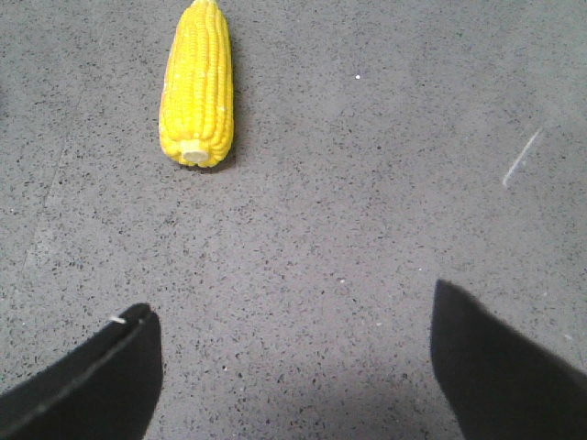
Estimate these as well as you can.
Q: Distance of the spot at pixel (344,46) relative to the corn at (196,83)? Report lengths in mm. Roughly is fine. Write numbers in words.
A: One hundred sixty-nine millimetres
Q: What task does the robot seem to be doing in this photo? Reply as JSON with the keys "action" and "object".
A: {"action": "reach for or pick up", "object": "corn cob"}
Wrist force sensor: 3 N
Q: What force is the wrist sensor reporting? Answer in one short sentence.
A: The wrist sensor is reporting a force of 3 N.
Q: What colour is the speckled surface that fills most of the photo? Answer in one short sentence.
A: The speckled surface is grey.
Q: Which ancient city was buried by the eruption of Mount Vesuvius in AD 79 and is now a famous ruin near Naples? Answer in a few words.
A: Pompeii
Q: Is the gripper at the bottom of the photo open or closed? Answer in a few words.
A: It is open.
